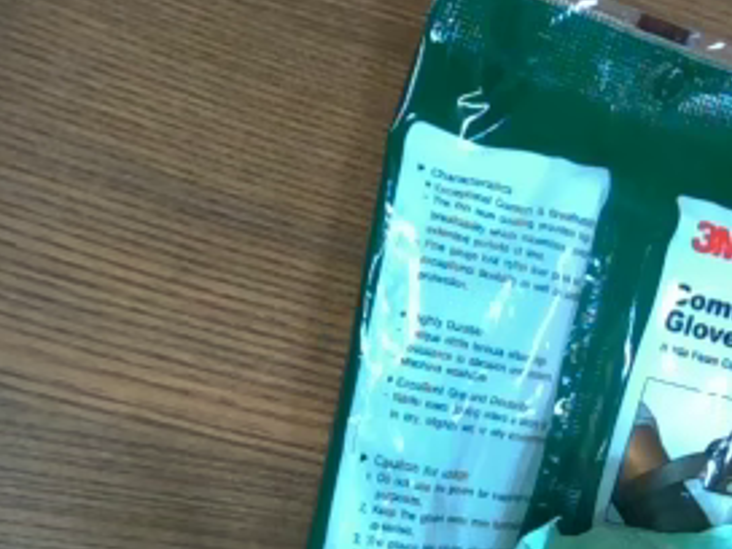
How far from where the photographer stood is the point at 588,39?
0.687 feet

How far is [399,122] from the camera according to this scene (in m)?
0.200

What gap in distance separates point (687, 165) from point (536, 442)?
0.255 feet

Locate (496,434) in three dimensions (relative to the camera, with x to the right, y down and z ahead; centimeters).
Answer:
(3.0, 3.7, 20.3)

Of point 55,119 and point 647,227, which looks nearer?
point 55,119

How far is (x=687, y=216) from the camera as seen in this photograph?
0.215 m

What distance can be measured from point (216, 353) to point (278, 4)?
0.271 feet

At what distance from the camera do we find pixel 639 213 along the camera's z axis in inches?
8.34

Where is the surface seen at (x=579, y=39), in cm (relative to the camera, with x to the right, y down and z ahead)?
(5.1, -5.6, 20.9)

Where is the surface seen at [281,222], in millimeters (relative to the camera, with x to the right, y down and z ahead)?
(-20, -12, 205)

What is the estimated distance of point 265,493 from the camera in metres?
0.205

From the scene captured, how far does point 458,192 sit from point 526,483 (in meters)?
0.071

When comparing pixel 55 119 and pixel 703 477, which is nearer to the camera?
pixel 55 119

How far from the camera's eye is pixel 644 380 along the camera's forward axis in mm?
216

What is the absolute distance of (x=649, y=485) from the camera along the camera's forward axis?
218 mm

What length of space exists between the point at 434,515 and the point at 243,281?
2.72 inches

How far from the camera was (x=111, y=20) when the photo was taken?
0.195 m

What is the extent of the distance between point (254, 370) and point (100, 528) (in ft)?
0.161

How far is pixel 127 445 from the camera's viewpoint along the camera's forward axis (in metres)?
0.196

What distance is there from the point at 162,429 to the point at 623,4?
156 mm
